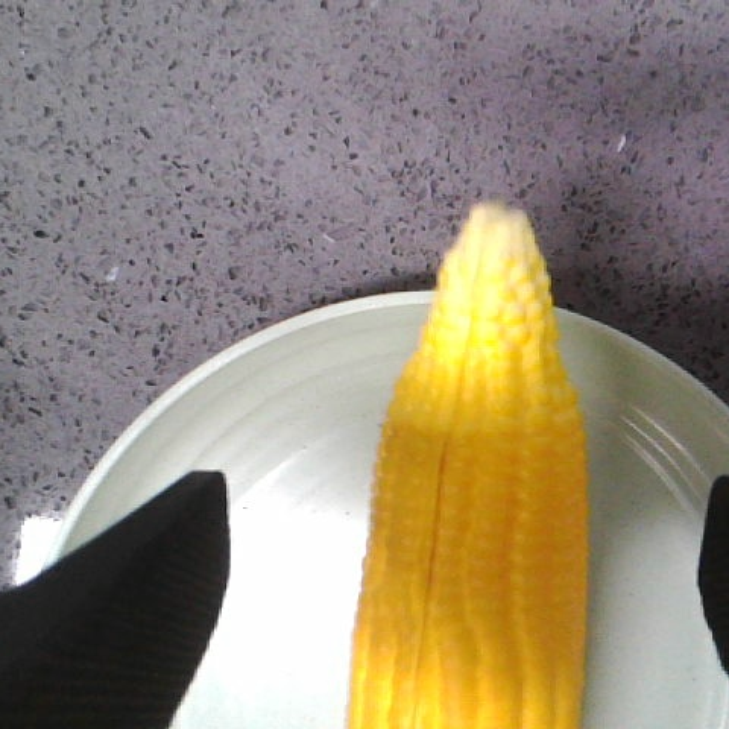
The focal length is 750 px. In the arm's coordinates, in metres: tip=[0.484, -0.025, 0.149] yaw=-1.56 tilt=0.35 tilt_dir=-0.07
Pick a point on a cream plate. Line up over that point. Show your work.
Cream plate: pixel (283, 410)
Going straight down, the gripper lands at: (466, 487)
Error right in the picture ≈ -0.045 m
Error up in the picture ≈ 0.010 m
Picture right, in the arm's axes = (cos(yaw), sin(yaw)) = (cos(-1.56), sin(-1.56)) = (0.011, -1.000)
Picture up, in the arm's axes = (-sin(yaw), cos(yaw)) = (1.000, 0.011)
Move = error right × picture right + error up × picture up = -0.045 × (0.011, -1.000) + 0.010 × (1.000, 0.011) = (0.010, 0.045) m
Target = tip + move = (0.484, -0.025) + (0.010, 0.045) = (0.494, 0.020) m
Distance to move = √(0.010² + 0.045²) = 0.046 m
Lined up already (within 0.02 m)? 0.046 ≥ 0.02, so no
